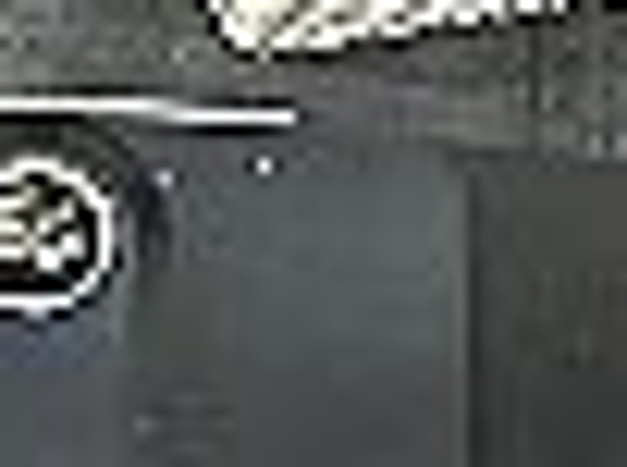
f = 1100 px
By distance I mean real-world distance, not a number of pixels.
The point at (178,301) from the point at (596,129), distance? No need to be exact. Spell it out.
forty-seven centimetres

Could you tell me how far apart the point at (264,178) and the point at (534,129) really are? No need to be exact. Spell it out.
thirty-nine centimetres

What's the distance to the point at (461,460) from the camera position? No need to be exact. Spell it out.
forty-six centimetres

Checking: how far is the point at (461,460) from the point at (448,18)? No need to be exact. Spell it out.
thirty-eight centimetres

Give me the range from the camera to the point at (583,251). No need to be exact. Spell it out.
fifty-five centimetres

